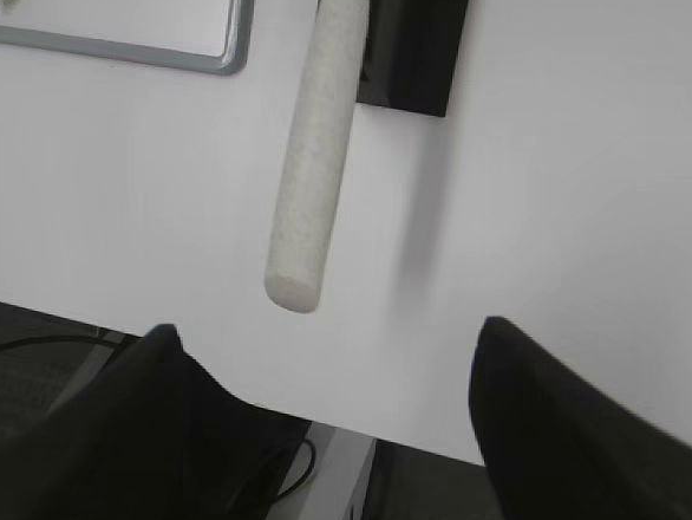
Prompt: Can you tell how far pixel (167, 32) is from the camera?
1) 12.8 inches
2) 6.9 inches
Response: 1

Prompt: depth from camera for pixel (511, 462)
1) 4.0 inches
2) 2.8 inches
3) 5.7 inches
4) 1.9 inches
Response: 1

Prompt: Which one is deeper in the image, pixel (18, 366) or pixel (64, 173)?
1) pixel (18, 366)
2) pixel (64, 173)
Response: 1

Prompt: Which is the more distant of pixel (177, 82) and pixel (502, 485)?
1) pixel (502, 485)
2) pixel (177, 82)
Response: 2

